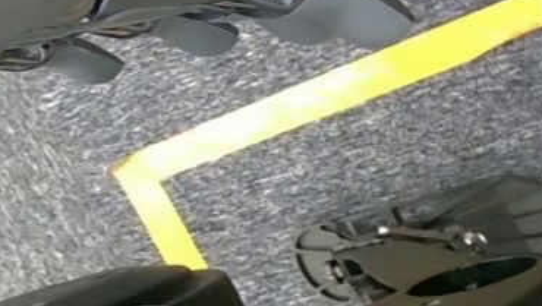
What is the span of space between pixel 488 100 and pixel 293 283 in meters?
0.239

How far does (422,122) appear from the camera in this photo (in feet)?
1.760

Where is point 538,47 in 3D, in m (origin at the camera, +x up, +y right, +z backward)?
(0.079, 0.201, -0.505)

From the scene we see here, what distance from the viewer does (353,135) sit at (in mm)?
548

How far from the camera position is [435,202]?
0.553 metres

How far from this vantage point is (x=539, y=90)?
0.516 meters

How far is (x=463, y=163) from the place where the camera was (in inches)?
21.44

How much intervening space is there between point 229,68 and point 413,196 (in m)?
0.194

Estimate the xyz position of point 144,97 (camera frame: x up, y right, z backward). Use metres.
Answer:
(0.049, -0.115, -0.563)

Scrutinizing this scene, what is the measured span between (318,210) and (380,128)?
0.093 meters

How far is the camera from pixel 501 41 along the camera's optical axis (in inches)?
19.88

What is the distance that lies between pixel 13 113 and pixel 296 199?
0.927ft

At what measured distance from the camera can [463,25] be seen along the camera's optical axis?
1.653ft

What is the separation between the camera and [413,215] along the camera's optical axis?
55.6cm

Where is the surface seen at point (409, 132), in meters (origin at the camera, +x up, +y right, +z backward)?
(0.016, 0.113, -0.541)

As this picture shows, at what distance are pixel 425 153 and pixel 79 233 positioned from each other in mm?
334

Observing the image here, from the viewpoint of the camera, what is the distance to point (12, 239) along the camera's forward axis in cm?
62.6

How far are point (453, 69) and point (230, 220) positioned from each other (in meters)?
0.234
